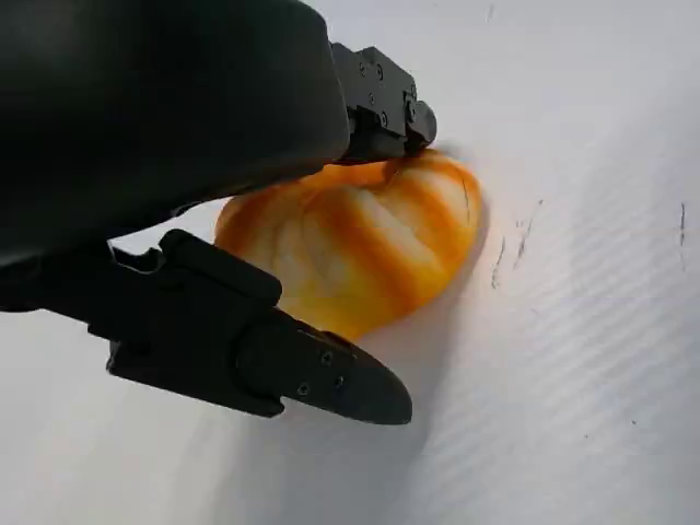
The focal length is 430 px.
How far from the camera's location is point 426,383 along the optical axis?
13.2 cm

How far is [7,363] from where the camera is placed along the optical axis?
262 millimetres

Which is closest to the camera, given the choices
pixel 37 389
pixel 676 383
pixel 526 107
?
pixel 676 383

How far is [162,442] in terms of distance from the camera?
168 mm

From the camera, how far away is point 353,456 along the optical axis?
0.129m

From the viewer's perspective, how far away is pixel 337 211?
0.133 metres

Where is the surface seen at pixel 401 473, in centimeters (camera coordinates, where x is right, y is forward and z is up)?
(1.3, 12.0, -5.9)

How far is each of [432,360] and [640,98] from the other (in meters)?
0.124

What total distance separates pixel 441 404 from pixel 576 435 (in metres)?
0.036

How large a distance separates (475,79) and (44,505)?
0.272m

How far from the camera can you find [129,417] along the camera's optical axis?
185 millimetres

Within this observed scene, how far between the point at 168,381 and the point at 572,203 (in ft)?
0.436

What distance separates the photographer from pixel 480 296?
0.461ft

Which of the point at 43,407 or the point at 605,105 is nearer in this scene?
the point at 605,105

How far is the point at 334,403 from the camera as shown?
0.098 metres

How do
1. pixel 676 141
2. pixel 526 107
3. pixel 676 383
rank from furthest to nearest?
pixel 526 107 > pixel 676 141 > pixel 676 383

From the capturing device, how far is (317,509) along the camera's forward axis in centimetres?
12.5

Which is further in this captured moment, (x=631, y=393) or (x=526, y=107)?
(x=526, y=107)

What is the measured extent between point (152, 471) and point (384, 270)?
119 mm

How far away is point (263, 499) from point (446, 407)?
6.5cm

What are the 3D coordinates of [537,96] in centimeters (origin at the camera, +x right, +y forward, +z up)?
(7.8, 18.3, 7.2)

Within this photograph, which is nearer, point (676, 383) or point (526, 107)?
point (676, 383)

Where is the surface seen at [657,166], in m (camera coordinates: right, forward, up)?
(0.098, 0.139, 0.032)
